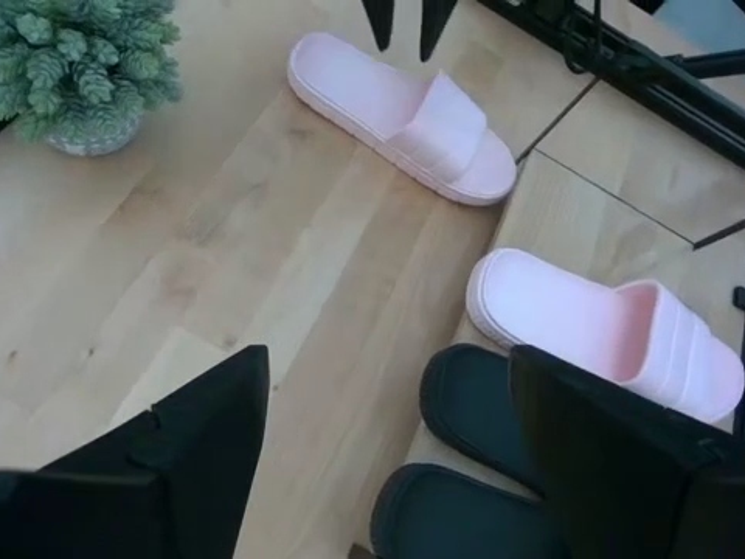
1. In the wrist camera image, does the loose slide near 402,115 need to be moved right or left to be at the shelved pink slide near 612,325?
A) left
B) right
B
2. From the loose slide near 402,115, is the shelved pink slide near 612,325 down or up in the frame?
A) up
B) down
B
